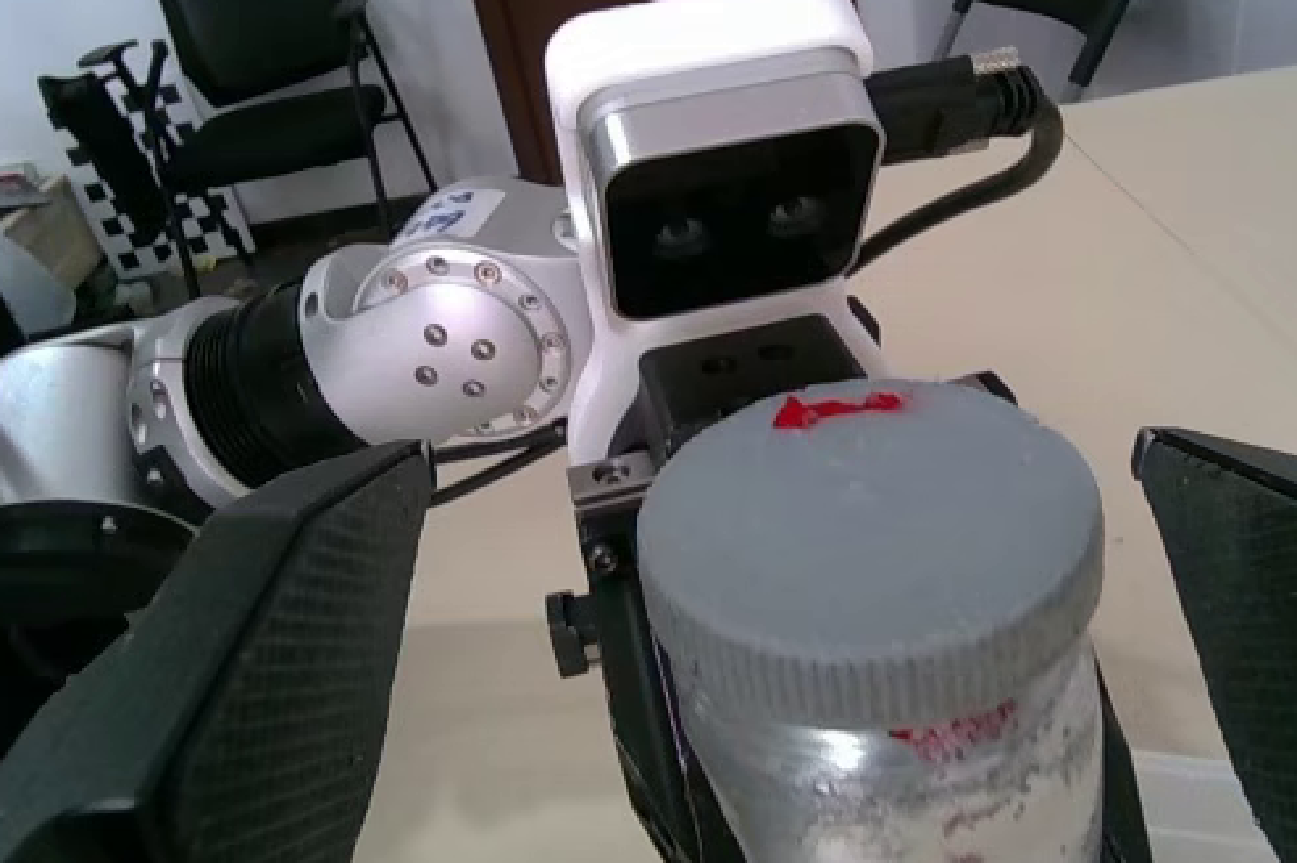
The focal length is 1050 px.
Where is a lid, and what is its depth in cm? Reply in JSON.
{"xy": [872, 540], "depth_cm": 9.4}
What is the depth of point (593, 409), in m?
0.184
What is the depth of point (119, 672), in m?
0.063
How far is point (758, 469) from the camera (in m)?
0.106
